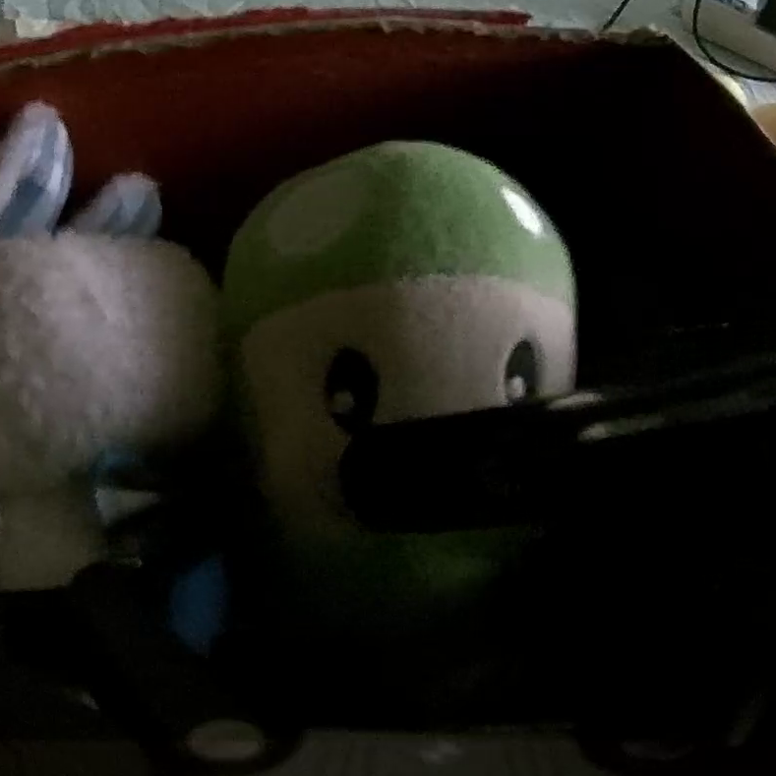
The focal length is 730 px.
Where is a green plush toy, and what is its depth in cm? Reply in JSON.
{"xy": [397, 282], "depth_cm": 12.8}
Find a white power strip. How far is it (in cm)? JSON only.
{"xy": [730, 2], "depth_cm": 51.0}
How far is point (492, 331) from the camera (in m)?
0.133
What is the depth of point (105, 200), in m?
0.170
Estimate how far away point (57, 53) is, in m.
0.146
